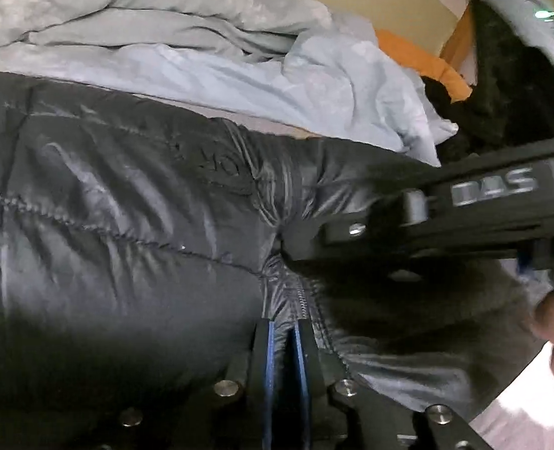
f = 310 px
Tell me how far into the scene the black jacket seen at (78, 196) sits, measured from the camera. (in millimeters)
96 mm.
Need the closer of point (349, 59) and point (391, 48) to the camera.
Point (349, 59).
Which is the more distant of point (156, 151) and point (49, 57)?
Point (49, 57).
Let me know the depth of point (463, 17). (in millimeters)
886 mm.
